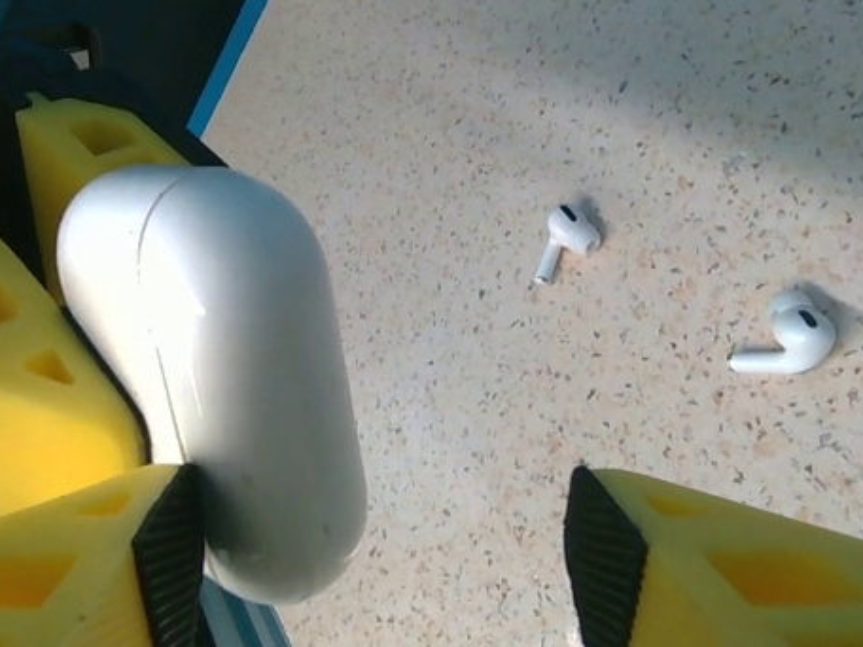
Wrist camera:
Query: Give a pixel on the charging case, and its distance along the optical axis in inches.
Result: 214,375, 3 inches
